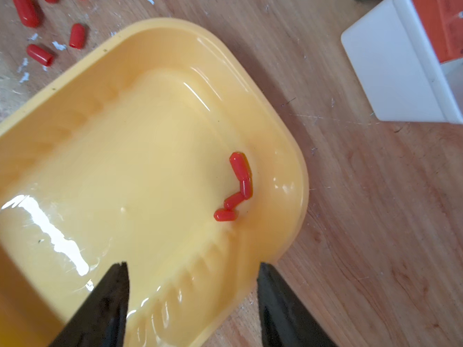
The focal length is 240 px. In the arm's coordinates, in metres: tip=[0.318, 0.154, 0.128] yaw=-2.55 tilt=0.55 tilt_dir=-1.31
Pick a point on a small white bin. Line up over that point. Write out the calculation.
Small white bin: at (413, 88)
Going straight down, the gripper lands at: (174, 215)
Offset right in the image ≈ 0.193 m
Offset up in the image ≈ 0.103 m
Image right, in the arm's axes = (cos(yaw), sin(yaw)) = (cos(-2.55), sin(-2.55)) = (-0.830, -0.558)
Image up, in the arm's axes = (-sin(yaw), cos(yaw)) = (0.558, -0.830)
Move = offset right * image right + offset up * image up = 0.193 * (-0.830, -0.558) + 0.103 * (0.558, -0.830) = (-0.103, -0.193) m
Goal = tip + move = (0.318, 0.154) + (-0.103, -0.193) = (0.215, -0.039) m
Length of the move = sqrt((-0.103)^2 + (-0.193)^2) = 0.219 m
Lined up to begin with (within 0.02 m)? 0.219 >= 0.02, so no
